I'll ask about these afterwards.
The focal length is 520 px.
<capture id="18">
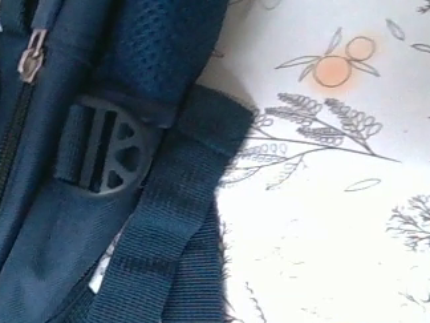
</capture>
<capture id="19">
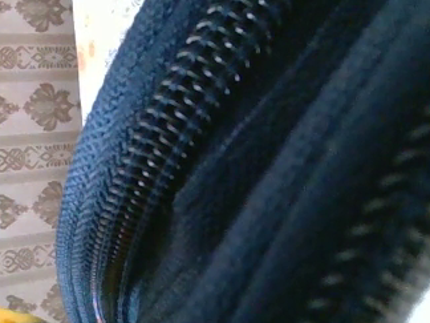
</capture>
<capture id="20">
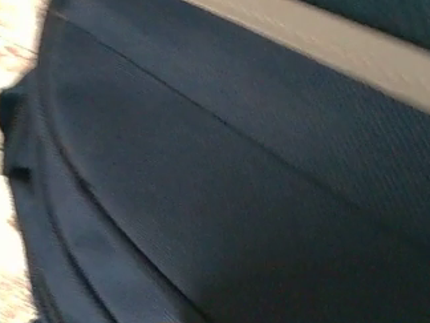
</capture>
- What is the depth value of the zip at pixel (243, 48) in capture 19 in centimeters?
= 7.6
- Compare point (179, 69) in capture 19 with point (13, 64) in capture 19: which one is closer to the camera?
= point (179, 69) in capture 19
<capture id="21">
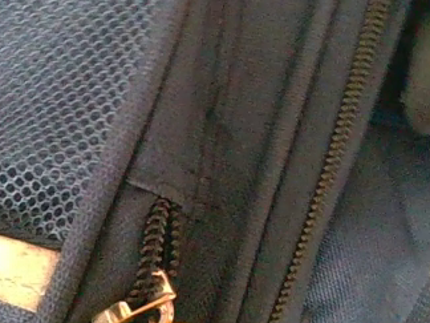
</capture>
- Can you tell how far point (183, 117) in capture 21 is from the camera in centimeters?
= 9.2
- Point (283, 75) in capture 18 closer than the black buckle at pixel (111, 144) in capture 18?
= nope
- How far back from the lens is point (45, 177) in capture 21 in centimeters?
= 8.6
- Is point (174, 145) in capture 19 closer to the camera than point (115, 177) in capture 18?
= yep
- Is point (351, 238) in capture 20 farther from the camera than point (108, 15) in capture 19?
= nope
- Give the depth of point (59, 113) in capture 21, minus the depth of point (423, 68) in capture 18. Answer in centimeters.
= -8.0
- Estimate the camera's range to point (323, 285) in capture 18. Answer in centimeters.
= 17.2
